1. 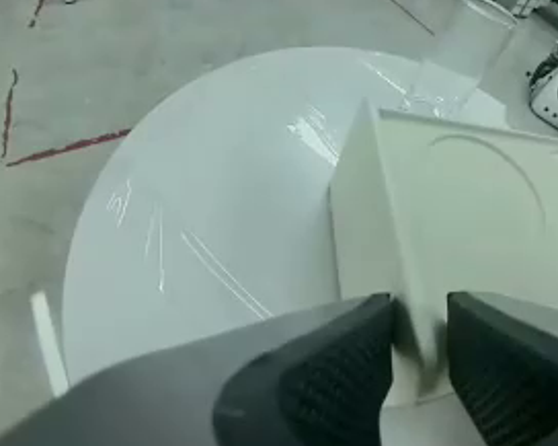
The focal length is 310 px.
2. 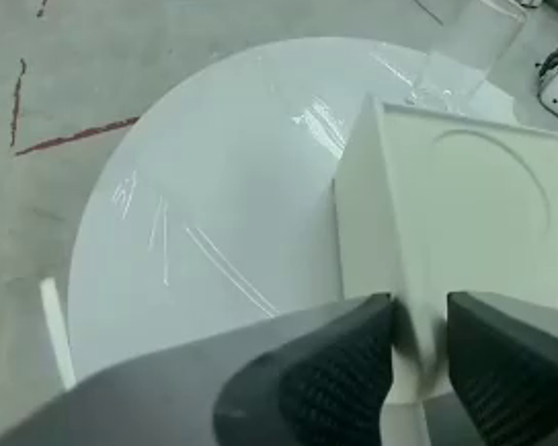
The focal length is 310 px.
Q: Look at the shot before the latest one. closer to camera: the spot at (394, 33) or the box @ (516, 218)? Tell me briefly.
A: Should be the box @ (516, 218).
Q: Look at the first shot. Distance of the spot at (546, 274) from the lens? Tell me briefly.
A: 11.1 cm, roughly.
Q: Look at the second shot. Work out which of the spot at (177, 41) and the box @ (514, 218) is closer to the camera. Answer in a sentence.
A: The nearer one is the box @ (514, 218).
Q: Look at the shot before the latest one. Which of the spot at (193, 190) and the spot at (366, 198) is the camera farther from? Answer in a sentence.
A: The spot at (193, 190) is the farther one.
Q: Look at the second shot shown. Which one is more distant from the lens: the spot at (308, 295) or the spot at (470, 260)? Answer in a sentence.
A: It's the spot at (308, 295).
